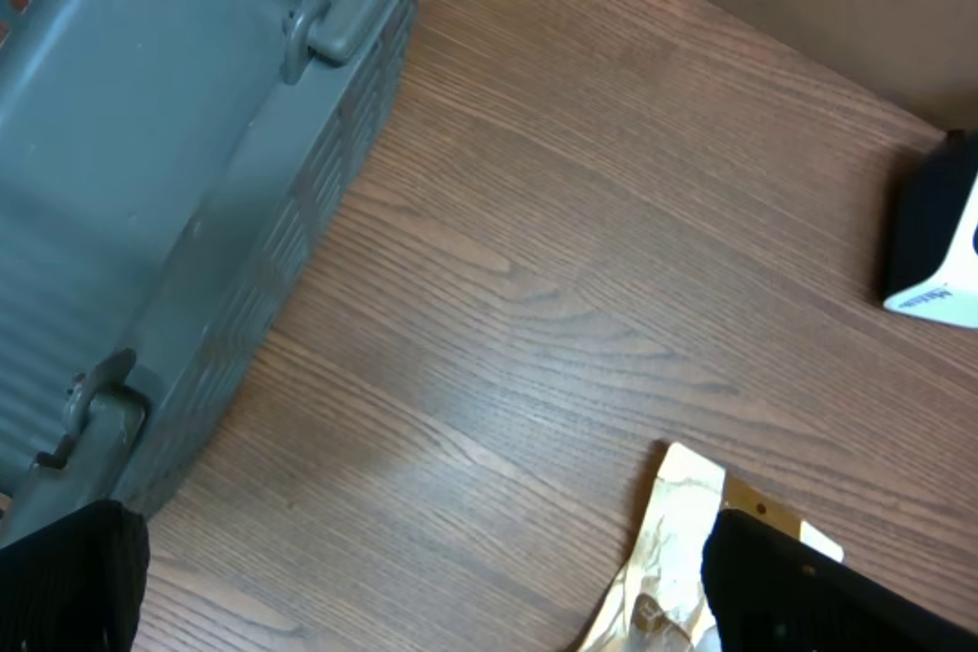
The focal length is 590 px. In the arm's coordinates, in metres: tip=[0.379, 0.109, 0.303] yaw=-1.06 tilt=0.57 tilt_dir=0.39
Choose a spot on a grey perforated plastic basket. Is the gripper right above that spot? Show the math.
Grey perforated plastic basket: pixel (102, 147)
Spot straight below the gripper: (382, 424)
Offset right in the image ≈ -0.191 m
Offset up in the image ≈ 0.183 m
Image right, in the arm's axes = (cos(yaw), sin(yaw)) = (cos(-1.06), sin(-1.06)) = (0.489, -0.872)
Image up, in the arm's axes = (-sin(yaw), cos(yaw)) = (0.872, 0.489)
Move = offset right × image right + offset up × image up = -0.191 × (0.489, -0.872) + 0.183 × (0.872, 0.489) = (0.066, 0.256) m
New position = tip + move = (0.379, 0.109) + (0.066, 0.256) = (0.445, 0.365) m
Length of the move = √(0.066² + 0.256²) = 0.264 m
Lined up (within 0.02 m)? 0.264 ≥ 0.02, so no
